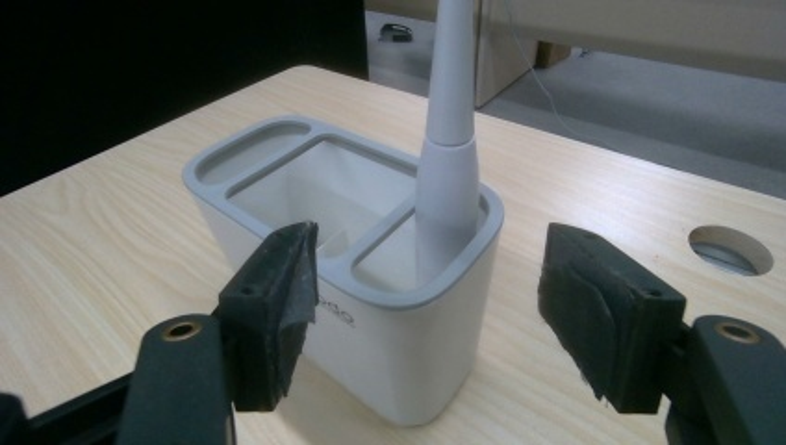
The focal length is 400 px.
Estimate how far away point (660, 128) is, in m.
1.518
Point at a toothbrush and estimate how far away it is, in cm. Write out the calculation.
Location: (445, 190)
Opposite edges: (425, 142), (473, 142)
Size in pixels = 473 - 425 = 48 px
True size ≈ 1.6 cm
Depth = focal length × true size / size in pixels = 400 × 1.6 / 48 = 13.3 cm
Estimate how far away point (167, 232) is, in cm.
33.3
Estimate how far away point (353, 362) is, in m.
0.181
